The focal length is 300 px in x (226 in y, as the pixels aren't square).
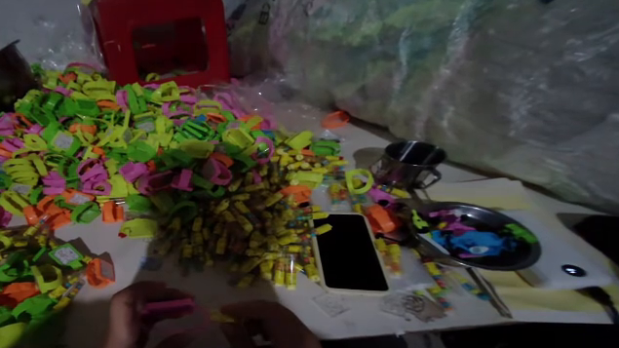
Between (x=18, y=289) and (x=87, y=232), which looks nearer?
(x=18, y=289)

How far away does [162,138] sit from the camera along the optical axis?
1.833 ft

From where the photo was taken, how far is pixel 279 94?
76.3 centimetres

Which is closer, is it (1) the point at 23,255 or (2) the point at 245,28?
(1) the point at 23,255

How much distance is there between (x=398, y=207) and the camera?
57.3cm

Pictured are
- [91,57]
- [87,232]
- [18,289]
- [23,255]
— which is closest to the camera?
[18,289]

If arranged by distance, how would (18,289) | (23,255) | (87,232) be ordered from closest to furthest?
(18,289) → (23,255) → (87,232)

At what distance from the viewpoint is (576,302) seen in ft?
1.562

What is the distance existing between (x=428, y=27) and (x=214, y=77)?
0.398m

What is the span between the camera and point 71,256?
333mm

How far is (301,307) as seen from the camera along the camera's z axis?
15.06 inches

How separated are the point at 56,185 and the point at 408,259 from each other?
61.2cm

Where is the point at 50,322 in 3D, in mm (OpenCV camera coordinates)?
(-281, 220, 235)

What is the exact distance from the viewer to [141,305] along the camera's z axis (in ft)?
0.651

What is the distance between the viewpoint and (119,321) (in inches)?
6.63

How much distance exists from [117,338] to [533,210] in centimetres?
59.3

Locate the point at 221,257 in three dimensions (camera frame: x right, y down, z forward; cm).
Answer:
(-11.0, 15.1, 40.6)

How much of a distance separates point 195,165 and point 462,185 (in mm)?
437

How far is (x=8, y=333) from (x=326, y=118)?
786mm

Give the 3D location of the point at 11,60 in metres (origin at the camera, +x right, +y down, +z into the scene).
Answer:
(-0.617, -0.353, 0.567)

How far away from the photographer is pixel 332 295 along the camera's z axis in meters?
0.408

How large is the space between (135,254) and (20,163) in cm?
35.5
